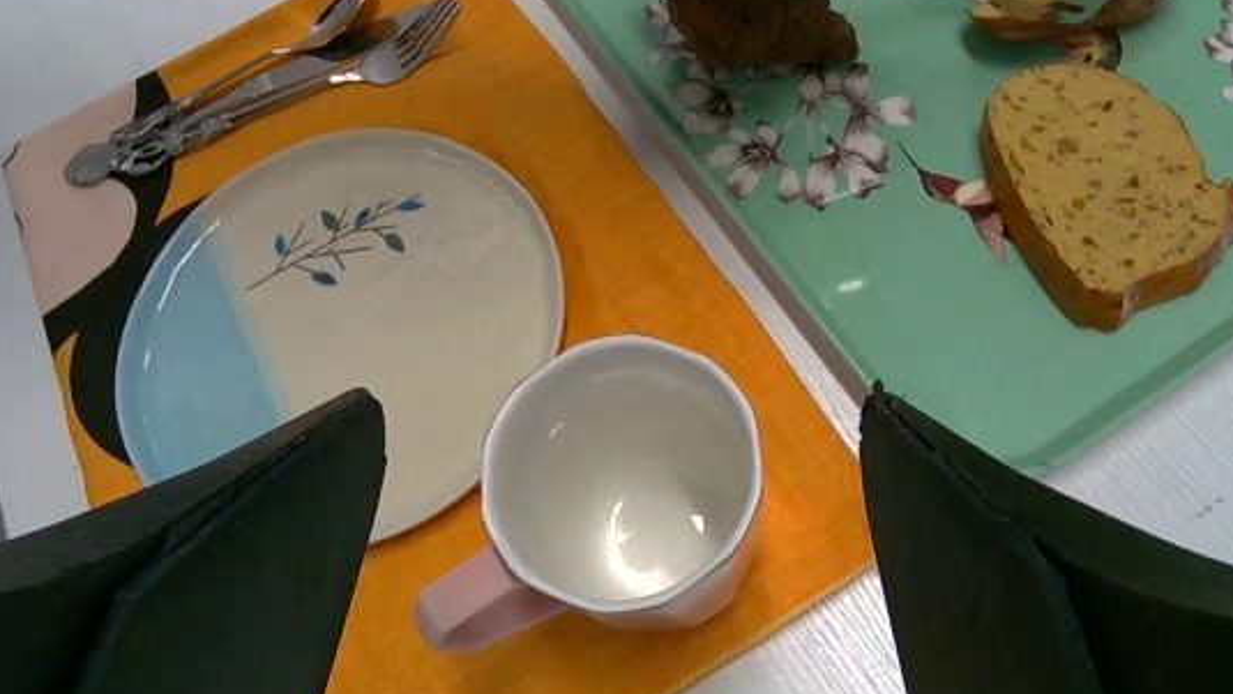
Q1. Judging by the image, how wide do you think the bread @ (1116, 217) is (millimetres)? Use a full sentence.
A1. Measured across, the bread @ (1116, 217) comes to 118 mm.

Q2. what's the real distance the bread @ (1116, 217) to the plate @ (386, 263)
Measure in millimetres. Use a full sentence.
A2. The real-world distance between the bread @ (1116, 217) and the plate @ (386, 263) is approximately 322 mm.

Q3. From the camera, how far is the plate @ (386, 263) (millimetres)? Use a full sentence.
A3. Along the camera's viewing axis, the plate @ (386, 263) is 425 mm out.

